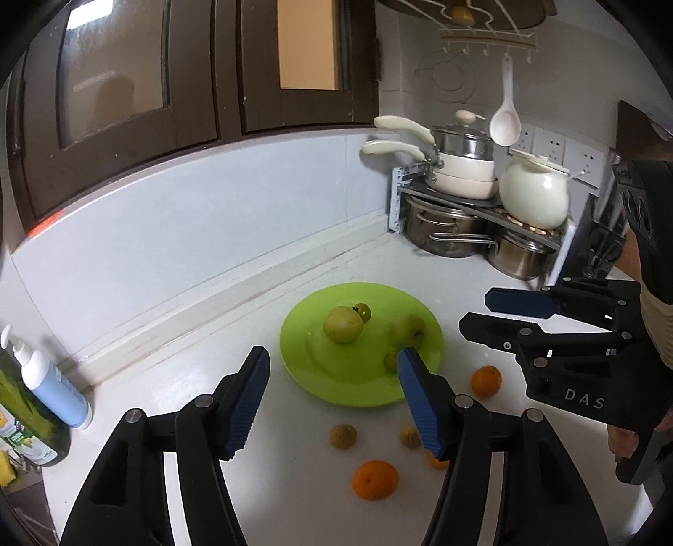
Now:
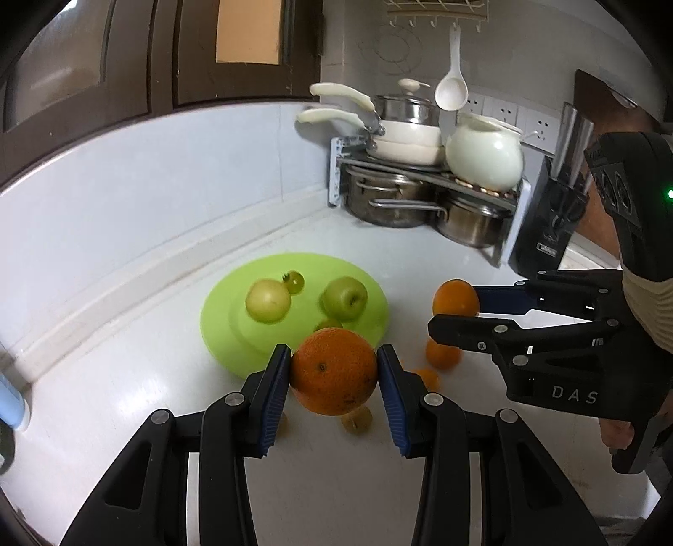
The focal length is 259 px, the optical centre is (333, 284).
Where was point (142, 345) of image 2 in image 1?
[218, 360]
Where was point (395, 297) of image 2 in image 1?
[448, 328]
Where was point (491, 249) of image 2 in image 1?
[535, 280]
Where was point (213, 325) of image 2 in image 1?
[290, 348]
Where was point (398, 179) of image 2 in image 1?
[454, 213]
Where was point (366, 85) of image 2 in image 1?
[423, 113]
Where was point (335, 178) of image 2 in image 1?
[395, 206]
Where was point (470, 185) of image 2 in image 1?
[520, 223]
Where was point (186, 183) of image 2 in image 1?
[260, 211]
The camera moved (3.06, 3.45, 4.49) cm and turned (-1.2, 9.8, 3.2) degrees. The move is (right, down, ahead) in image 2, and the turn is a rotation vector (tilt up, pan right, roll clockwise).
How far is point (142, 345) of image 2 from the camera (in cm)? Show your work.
In image 1: (218, 360)
Lens distortion: too large to triangulate
Depth by eye ~ 25.5 cm
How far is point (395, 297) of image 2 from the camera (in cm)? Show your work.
In image 1: (448, 328)
Lens distortion: too large to triangulate
Depth by eye ~ 34.7 cm
